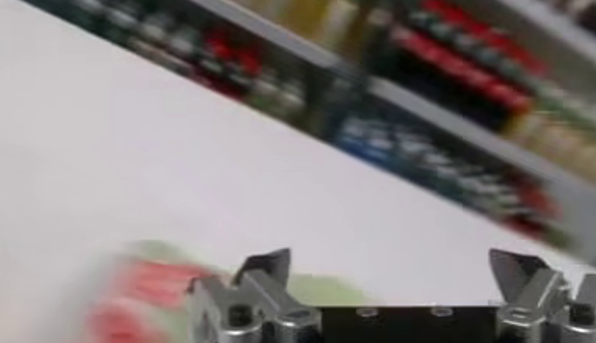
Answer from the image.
Measure how far point x=359, y=141 and the shirt at x=141, y=326 are from each other. Tell me briefly.
It comes to 1123 millimeters.
What's the depth to the shirt at x=141, y=326? Tell me briefly.
Somewhere near 278 millimeters.
Point x=66, y=110 and point x=265, y=149: distance? Tell me briefly.
~171 millimeters
From the viewpoint of this shot, is point x=66, y=110 under 200 millimeters away?
no
